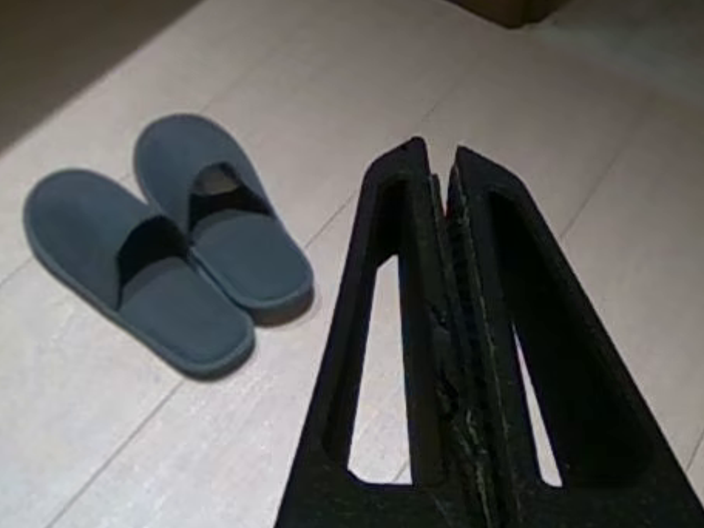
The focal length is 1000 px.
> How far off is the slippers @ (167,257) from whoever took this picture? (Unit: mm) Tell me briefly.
Somewhere near 925 mm.
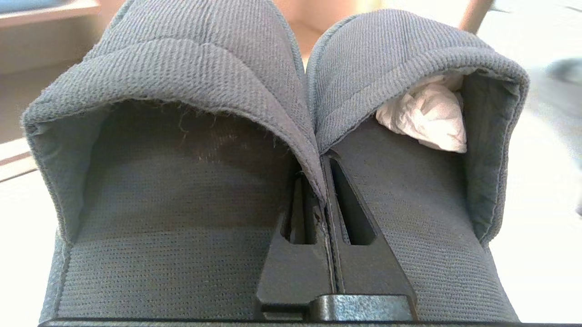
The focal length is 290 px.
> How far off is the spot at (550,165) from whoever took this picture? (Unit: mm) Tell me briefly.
Somewhere near 986 mm.
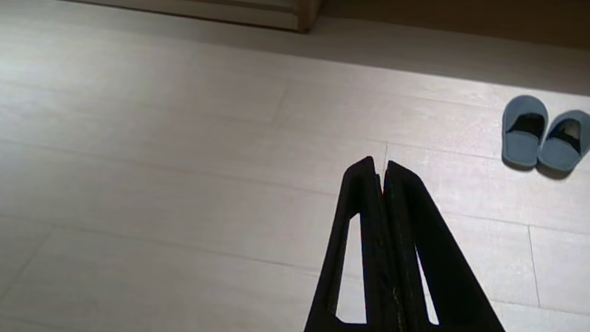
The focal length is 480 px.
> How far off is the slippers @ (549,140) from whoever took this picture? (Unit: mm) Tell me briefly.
Somewhere near 1087 mm.
